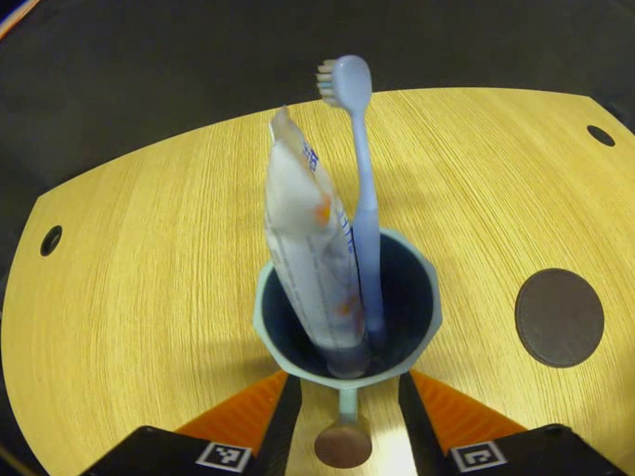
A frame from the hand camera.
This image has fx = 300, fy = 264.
> If I'm looking through this camera, how far away is the dark round coaster near (558,317), in inches? Digits only.
6.9
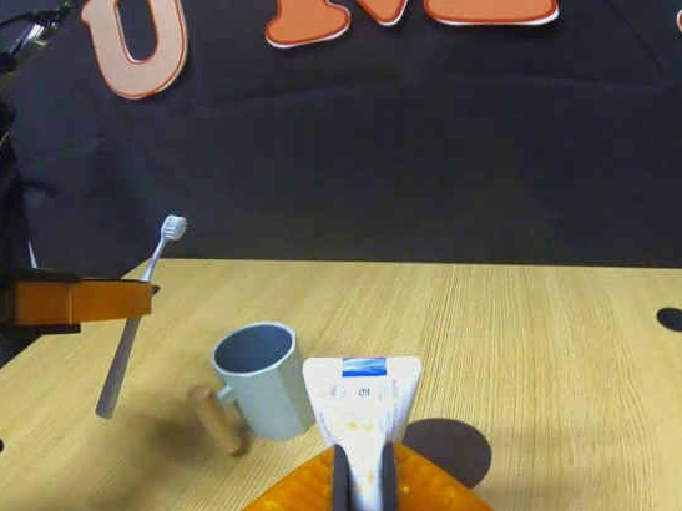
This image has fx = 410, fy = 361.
> If I'm looking through this camera, how far away is the wooden desktop near (616,418), in inches? Digits only.
10.7
